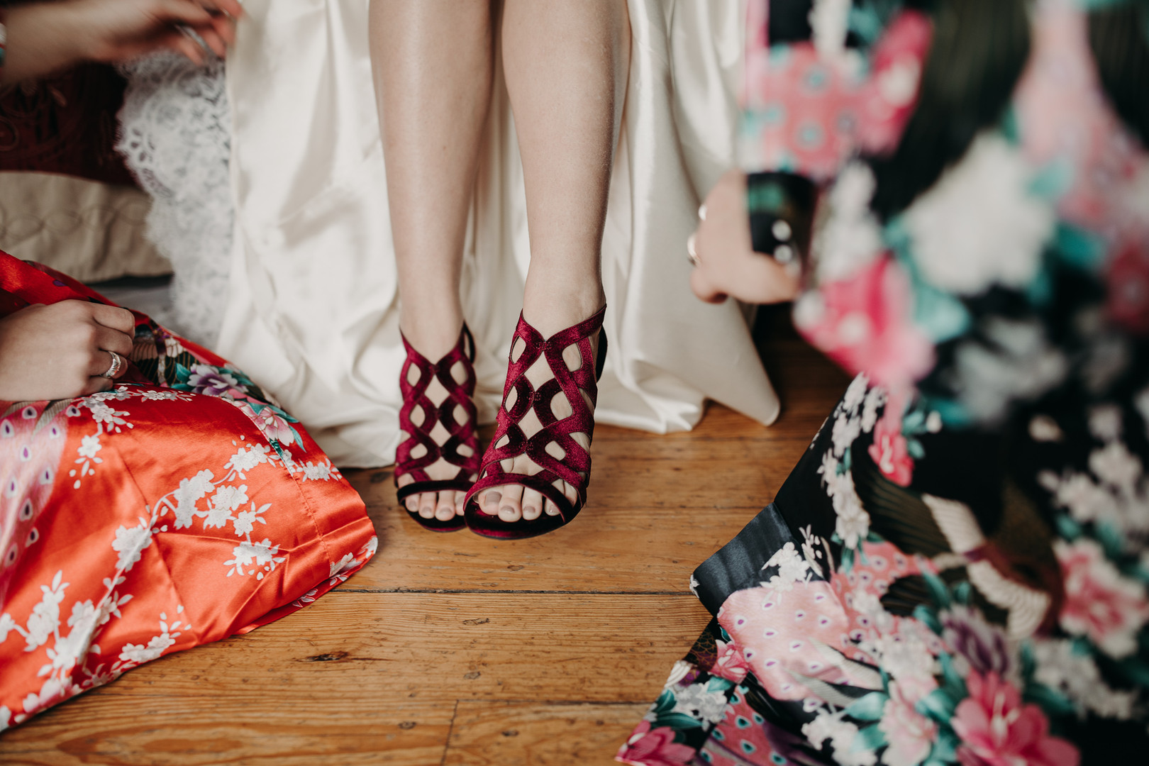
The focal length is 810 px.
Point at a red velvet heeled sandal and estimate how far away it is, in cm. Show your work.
Pixel: (548, 428)
Edge pixels: (509, 536), (603, 307)
Span in pixels = √((603 − 509)² + (536 − 307)²) = 248 px
Physical span ≈ 18.0 cm
Distance = focal length × physical span ÷ span in pixels = 810 × 18.0 ÷ 248 = 58.8 cm
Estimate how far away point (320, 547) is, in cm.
55.4
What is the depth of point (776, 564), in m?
0.486
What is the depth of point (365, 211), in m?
0.744
